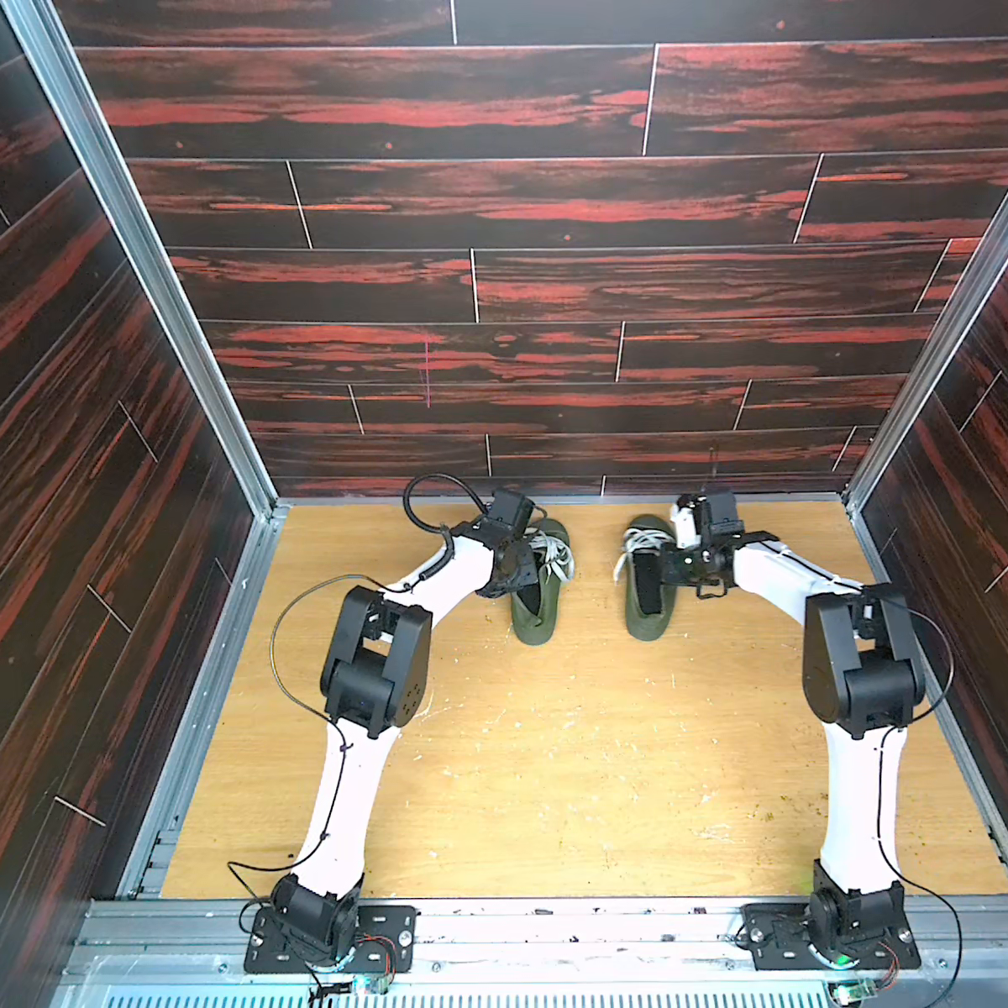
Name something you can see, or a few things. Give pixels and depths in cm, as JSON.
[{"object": "front aluminium frame rail", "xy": [472, 952], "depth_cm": 75.2}]
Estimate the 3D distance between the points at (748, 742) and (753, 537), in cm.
32.2
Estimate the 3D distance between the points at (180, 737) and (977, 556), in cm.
125.1
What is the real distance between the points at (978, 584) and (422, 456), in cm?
94.0
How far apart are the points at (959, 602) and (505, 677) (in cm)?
72.2
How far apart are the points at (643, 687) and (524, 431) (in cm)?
49.5
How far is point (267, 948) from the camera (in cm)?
74.3
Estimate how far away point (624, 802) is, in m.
0.860
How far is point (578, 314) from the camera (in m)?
0.939
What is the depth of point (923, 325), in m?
0.973
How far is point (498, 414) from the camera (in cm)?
107.6
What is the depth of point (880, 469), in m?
1.172
